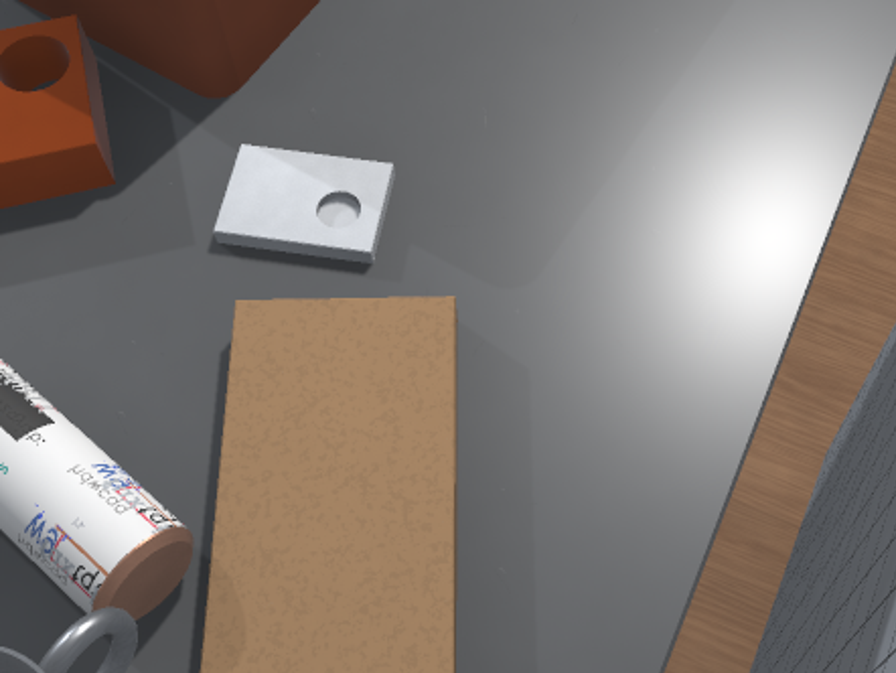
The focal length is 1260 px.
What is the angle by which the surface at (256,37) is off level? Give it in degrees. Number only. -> 90
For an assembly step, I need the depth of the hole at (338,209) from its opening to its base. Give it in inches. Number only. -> 0.2
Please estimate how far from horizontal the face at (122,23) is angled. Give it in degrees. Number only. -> 90
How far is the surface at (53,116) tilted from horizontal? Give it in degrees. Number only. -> 0
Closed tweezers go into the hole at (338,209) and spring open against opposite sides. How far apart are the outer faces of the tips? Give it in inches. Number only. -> 0.9
